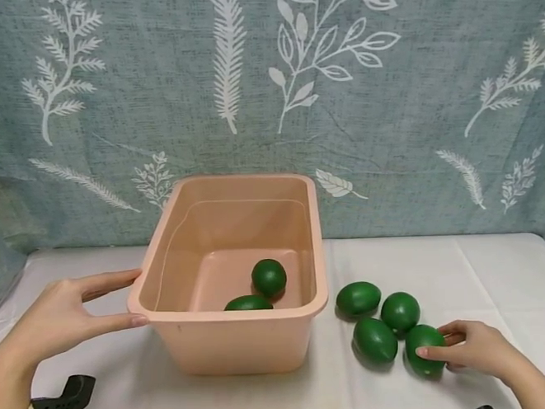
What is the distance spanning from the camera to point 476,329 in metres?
0.505

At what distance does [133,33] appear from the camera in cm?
51.2

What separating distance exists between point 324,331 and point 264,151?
0.325 meters

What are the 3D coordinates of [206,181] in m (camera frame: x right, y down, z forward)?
(-0.109, -0.042, 0.683)

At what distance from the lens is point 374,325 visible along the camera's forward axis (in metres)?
0.577

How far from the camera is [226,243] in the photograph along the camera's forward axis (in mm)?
774

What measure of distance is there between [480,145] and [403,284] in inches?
11.35

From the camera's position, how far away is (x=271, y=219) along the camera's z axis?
746 mm

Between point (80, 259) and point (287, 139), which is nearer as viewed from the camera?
point (287, 139)

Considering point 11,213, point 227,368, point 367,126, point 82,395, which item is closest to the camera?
point 82,395

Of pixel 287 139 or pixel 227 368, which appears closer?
pixel 227 368

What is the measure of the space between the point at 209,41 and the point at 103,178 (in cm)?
29.4

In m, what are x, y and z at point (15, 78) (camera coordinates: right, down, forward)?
(-0.334, -0.182, 0.552)

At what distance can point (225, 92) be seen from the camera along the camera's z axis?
1.892 feet

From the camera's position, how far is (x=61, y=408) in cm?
40.9

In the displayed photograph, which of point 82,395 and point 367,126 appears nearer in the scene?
point 82,395

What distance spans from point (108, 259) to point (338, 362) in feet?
1.505

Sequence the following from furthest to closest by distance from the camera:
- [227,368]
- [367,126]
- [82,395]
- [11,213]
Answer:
[11,213], [367,126], [227,368], [82,395]

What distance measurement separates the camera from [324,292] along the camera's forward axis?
1.602 feet

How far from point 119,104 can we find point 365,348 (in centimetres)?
50.7

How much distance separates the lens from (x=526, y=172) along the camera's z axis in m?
0.689

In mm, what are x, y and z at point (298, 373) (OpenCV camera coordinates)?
(37, 261, 567)

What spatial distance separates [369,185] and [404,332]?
26.8cm
